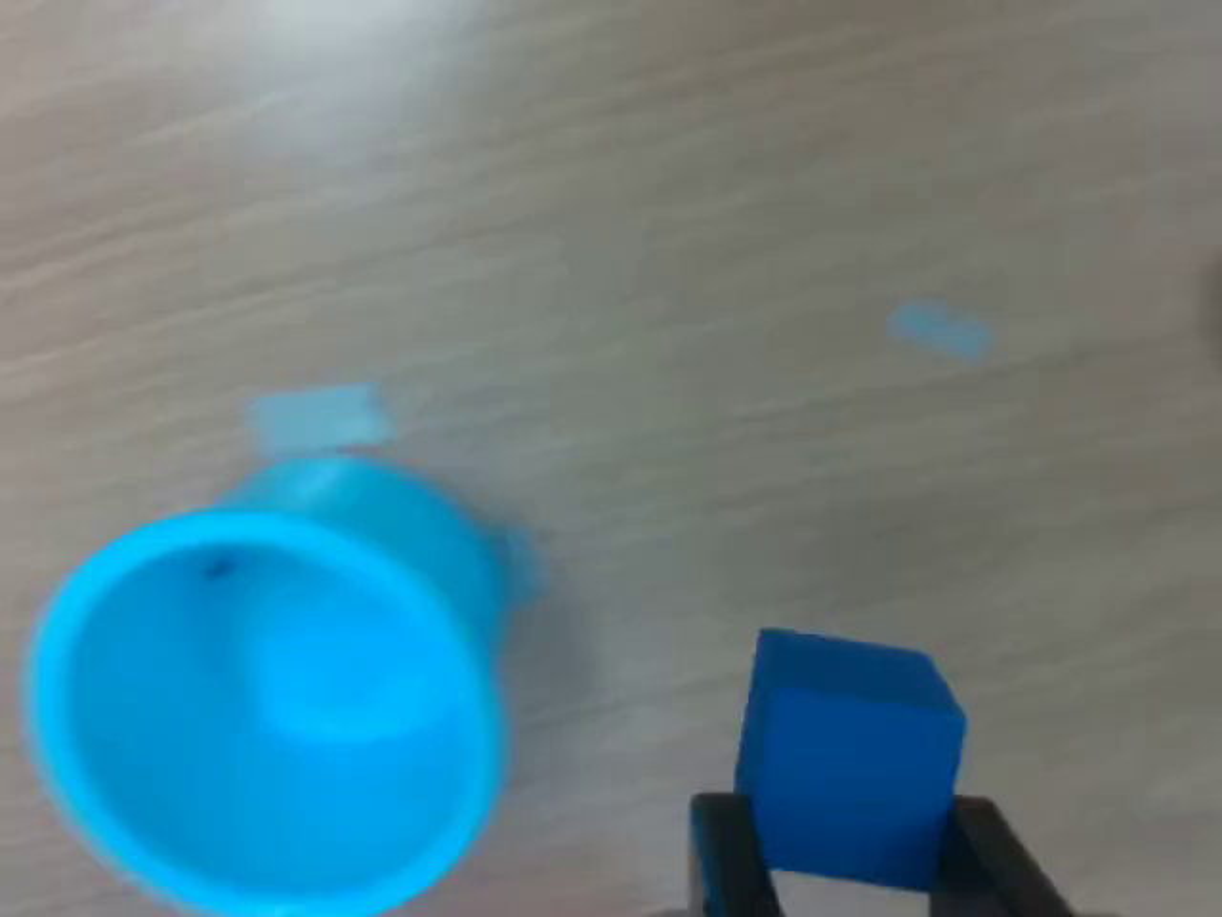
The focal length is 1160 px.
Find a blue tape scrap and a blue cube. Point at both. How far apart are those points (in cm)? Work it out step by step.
Blue tape scrap: pixel (927, 323), depth: about 28.8 cm
Blue cube: pixel (854, 726), depth: about 15.2 cm
Difference across the image: about 8.3 cm
Depth difference = 28.8 - 15.2 = 13.6 cm
Total distance = sqrt(difference across the image^2 + depth difference^2) = sqrt(8.3^2 + 13.6^2) = 15.9 cm
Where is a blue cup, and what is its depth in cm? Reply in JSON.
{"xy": [264, 721], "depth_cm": 32.1}
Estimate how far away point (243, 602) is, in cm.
31.7
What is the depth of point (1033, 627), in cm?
31.2
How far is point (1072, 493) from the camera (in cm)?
30.0
